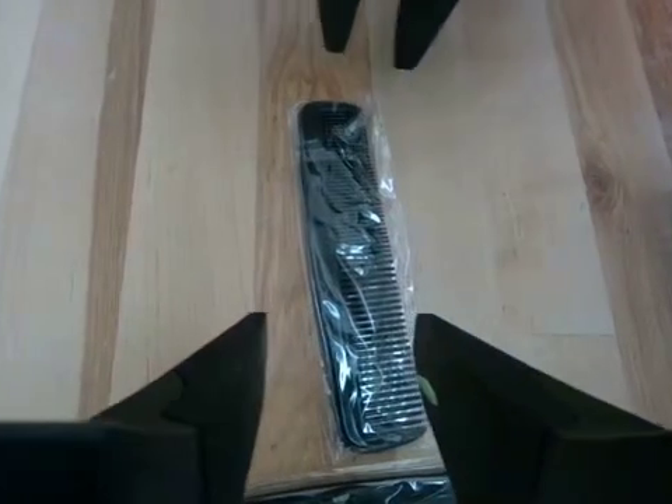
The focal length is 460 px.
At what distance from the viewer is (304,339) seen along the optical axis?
15.1 centimetres

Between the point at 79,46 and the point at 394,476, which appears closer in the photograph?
the point at 394,476

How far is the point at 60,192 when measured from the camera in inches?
5.86

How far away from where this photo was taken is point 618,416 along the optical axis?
0.07 m

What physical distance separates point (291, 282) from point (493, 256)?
7.6 cm

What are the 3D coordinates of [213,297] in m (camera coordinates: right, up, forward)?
(-0.041, -0.015, 0.149)

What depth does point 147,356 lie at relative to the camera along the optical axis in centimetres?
13.9

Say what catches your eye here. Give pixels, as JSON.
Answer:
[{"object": "clear-wrapped black comb", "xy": [353, 315]}]

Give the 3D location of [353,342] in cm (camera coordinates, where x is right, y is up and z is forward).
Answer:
(0.5, -3.0, 15.3)

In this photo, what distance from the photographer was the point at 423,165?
0.18m

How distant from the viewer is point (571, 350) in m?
0.17

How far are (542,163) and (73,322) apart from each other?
0.18 m

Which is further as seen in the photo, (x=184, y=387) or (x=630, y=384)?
(x=630, y=384)

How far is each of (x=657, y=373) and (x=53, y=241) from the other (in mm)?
217

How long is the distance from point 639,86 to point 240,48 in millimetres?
178

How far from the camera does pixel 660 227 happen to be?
7.62 inches

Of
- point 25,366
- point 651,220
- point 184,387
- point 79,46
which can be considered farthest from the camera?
point 651,220

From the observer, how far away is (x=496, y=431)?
72 mm
